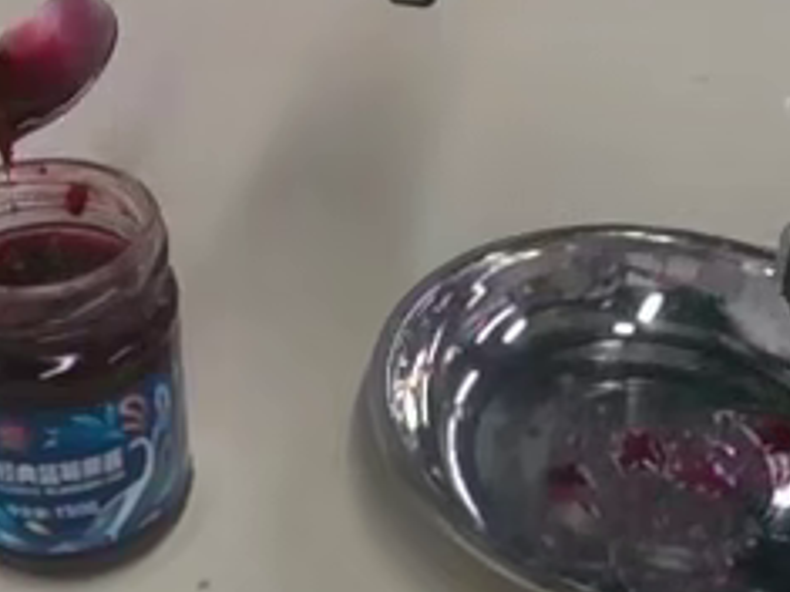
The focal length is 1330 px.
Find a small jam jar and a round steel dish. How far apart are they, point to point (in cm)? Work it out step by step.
Small jam jar: pixel (48, 294), depth ≈ 25.6 cm
Round steel dish: pixel (586, 395), depth ≈ 32.2 cm
Gap in the image plane ≈ 12.6 cm
Depth gap = 32.2 - 25.6 = 6.6 cm
Total distance = √(gap in the image plane² + depth gap²) = √(12.6² + 6.6²) = 14.2 cm
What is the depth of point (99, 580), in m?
0.29
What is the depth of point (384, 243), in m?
0.39
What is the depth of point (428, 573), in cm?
28.7
